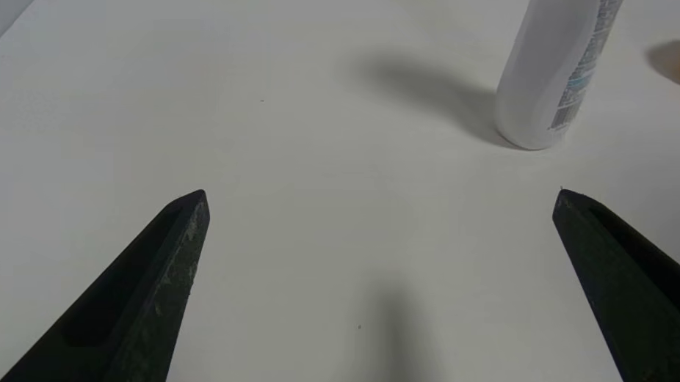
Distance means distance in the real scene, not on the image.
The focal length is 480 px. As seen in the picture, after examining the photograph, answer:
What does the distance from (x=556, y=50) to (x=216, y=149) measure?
0.685ft

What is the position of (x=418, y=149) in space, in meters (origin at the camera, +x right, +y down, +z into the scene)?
(0.051, -0.027, 0.307)

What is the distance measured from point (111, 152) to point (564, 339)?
0.289m

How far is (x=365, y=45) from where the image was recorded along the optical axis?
38.9cm

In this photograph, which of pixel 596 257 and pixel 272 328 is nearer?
pixel 596 257

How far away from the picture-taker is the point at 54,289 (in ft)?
0.798

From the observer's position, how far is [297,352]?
218 millimetres

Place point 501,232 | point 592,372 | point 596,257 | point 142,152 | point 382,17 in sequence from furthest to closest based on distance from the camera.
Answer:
1. point 382,17
2. point 142,152
3. point 501,232
4. point 592,372
5. point 596,257

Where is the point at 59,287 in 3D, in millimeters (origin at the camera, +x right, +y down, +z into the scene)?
(-147, 51, 245)

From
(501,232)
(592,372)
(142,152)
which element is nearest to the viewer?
(592,372)

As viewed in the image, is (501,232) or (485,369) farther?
(501,232)

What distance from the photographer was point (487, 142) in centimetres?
31.0

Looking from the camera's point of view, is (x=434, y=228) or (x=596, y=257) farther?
(x=434, y=228)

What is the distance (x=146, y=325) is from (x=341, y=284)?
0.154 meters

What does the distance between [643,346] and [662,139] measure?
0.873ft

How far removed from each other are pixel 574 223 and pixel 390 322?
119 mm

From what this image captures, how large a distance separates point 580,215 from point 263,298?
0.159 meters

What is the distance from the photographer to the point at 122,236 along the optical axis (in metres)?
0.266

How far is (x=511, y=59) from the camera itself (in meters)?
0.282

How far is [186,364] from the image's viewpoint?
21.6 cm

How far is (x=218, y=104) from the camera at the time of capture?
342 millimetres

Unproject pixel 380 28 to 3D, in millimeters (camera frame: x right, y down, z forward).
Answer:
(34, -138, 406)

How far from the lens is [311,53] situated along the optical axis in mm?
384
